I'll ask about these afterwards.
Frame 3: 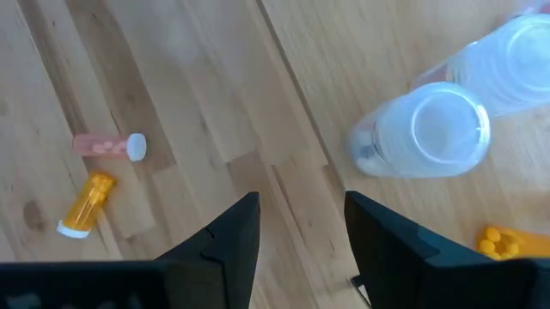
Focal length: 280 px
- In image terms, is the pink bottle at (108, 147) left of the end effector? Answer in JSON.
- {"result": true}
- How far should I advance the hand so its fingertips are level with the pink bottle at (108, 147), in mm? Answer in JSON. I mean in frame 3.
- {"result_mm": 167}
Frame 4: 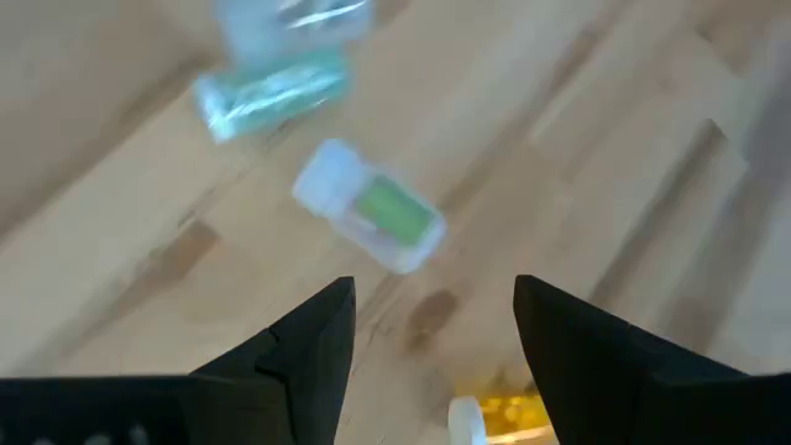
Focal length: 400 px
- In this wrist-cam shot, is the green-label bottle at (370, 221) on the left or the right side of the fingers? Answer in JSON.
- {"result": "left"}
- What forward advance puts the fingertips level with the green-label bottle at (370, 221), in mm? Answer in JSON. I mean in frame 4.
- {"result_mm": 57}
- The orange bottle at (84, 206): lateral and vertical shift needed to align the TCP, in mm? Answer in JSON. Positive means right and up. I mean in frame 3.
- {"right_mm": -200, "up_mm": -84}
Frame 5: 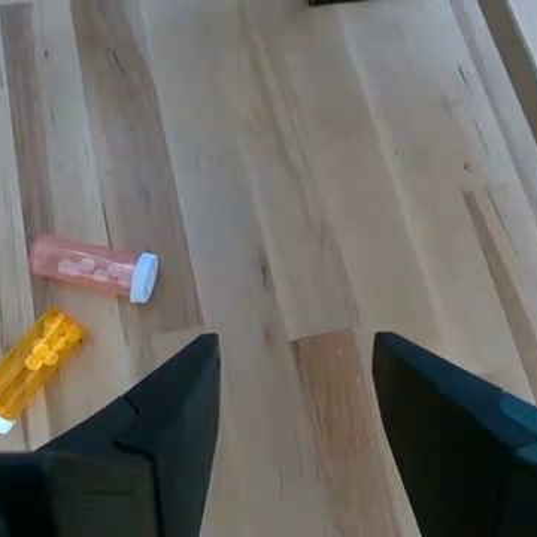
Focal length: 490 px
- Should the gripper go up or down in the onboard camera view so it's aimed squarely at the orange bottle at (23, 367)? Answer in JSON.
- {"result": "down"}
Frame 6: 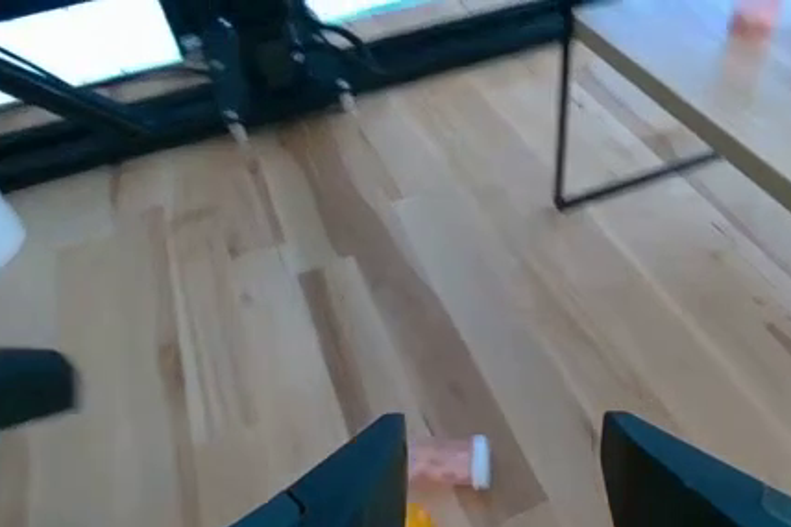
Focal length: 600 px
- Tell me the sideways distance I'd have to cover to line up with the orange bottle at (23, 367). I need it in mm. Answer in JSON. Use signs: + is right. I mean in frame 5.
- {"right_mm": -127}
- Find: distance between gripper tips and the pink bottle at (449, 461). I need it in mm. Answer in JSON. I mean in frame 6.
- {"result_mm": 221}
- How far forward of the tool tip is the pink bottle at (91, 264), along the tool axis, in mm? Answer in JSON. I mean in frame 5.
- {"result_mm": 147}
